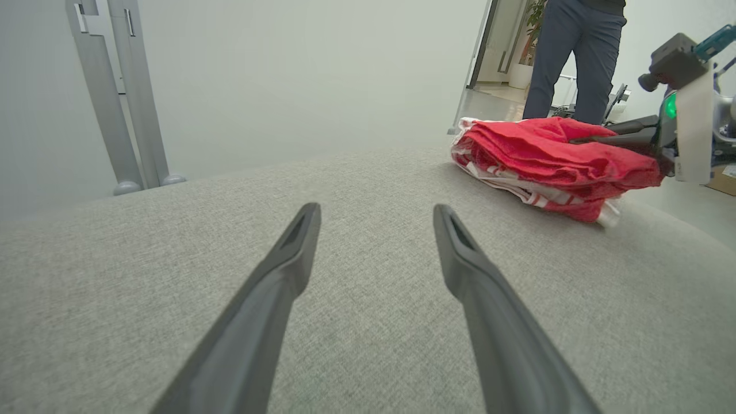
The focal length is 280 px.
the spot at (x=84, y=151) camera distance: 40.9 centimeters
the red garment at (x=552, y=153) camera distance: 26.1 centimeters
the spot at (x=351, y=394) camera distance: 11.3 centimeters
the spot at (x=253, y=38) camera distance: 49.5 centimeters
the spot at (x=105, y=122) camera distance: 41.2 centimeters
